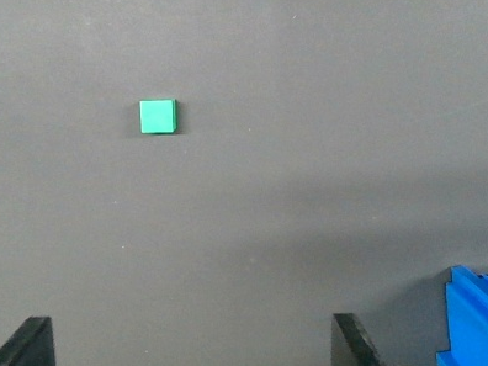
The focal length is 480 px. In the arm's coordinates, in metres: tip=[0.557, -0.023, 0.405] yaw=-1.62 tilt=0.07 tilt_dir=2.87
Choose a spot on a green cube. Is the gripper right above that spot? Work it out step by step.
Green cube: at (159, 112)
Going straight down, the gripper lands at: (221, 164)
Gap right in the image ≈ -0.068 m
Gap up in the image ≈ 0.063 m
Image right, in the arm's axes = (cos(yaw), sin(yaw)) = (cos(-1.62), sin(-1.62)) = (-0.049, -0.999)
Image up, in the arm's axes = (-sin(yaw), cos(yaw)) = (0.999, -0.049)
Move = gap right × image right + gap up × image up = -0.068 × (-0.049, -0.999) + 0.063 × (0.999, -0.049) = (0.066, 0.065) m
New position = tip + move = (0.557, -0.023) + (0.066, 0.065) = (0.623, 0.042) m
Distance to move = √(0.066² + 0.065²) = 0.093 m
Lined up (within 0.02 m)? 0.093 ≥ 0.02, so no
